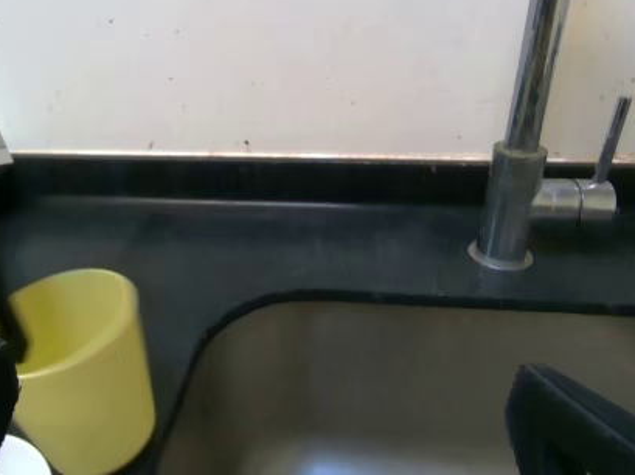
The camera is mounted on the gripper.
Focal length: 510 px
How far is the faucet displaced sideways from the gripper fingers? Reply in plain English. About 19.1cm to the right.
wrist cam says up or down from the tool axis for the yellow cup? Reply in plain English. Down from the camera's view.
Which side of the fingers is the yellow cup on, and how far over? Reply in plain English. Looks like 7.6cm to the left.
How much does the wrist need to advance for the fingertips to be even with the yellow cup? Reply in plain English. Estimated 7.9cm.
